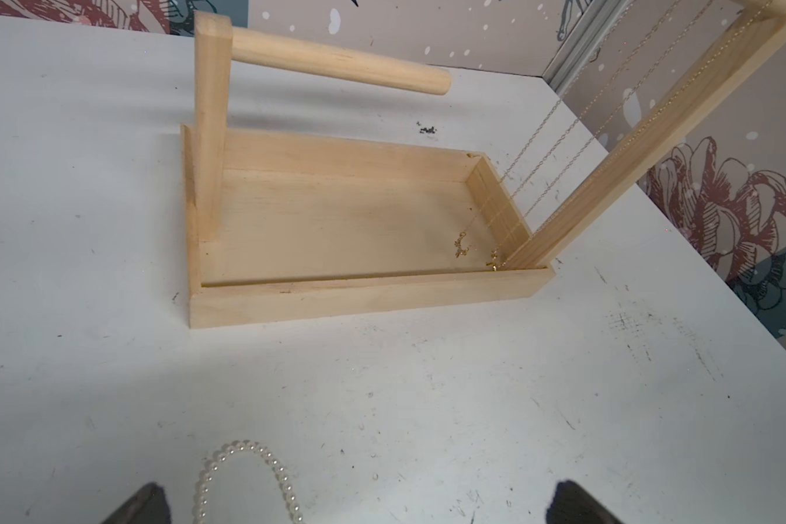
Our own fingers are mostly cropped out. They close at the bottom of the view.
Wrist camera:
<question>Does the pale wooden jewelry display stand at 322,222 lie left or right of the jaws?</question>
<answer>Left.</answer>
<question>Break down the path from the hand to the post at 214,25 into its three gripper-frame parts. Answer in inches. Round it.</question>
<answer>Should be 3 inches left, 4 inches up and 6 inches forward.</answer>
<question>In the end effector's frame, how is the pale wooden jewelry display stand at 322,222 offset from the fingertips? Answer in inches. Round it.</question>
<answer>In the end effector's frame, the offset from the fingertips to the pale wooden jewelry display stand at 322,222 is 1 inch left, 1 inch down and 10 inches forward.</answer>
